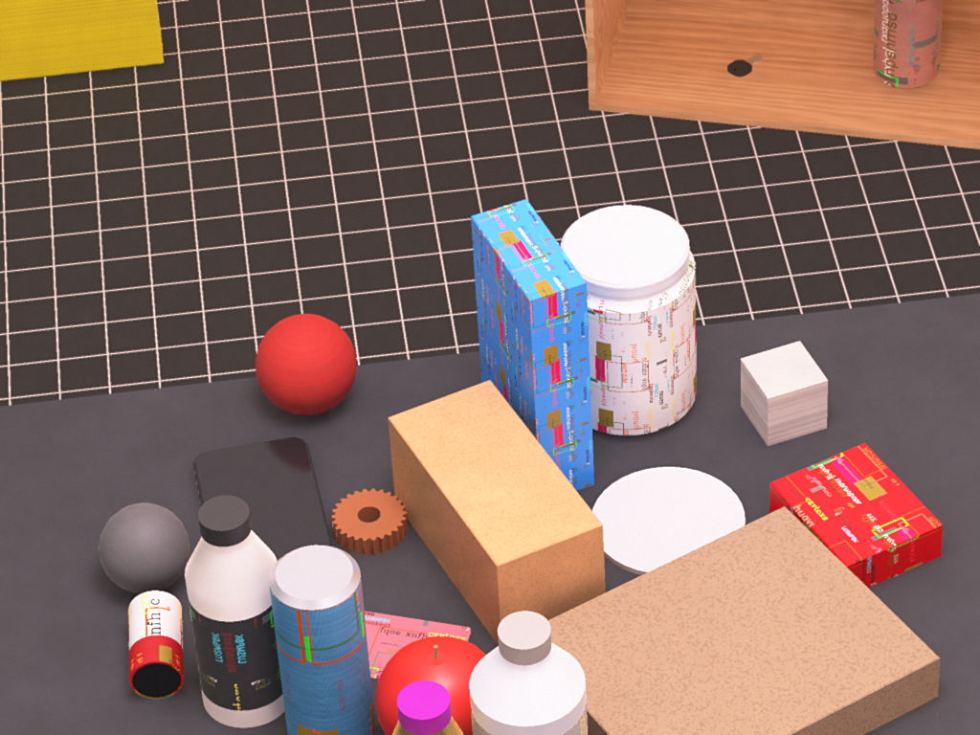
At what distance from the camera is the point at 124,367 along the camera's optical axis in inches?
142.83

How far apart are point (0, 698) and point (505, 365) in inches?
14.96

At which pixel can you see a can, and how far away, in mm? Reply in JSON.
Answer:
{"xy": [322, 642], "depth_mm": 2072}

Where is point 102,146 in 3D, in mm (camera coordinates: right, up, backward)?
(-421, 240, -3904)

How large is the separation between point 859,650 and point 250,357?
157.1cm

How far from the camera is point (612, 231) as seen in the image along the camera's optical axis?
2296 millimetres

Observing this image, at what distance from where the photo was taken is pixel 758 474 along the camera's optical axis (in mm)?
2310

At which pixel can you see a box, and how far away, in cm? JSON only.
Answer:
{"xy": [746, 644], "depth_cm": 214.9}

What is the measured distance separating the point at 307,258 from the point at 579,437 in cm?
149.6

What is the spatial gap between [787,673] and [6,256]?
180.2 cm

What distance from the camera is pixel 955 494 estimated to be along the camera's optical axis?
7.505 ft

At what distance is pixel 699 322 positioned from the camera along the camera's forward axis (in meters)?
3.64

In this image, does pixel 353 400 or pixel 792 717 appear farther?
pixel 353 400

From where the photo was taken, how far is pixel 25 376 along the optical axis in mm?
3625

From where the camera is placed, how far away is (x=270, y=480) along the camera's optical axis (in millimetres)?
2315

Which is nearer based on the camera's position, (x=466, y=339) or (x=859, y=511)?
(x=859, y=511)

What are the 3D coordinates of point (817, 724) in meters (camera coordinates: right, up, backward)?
(0.192, -0.210, -2.103)

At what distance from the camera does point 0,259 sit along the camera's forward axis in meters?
3.77

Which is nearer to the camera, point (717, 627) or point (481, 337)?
point (717, 627)
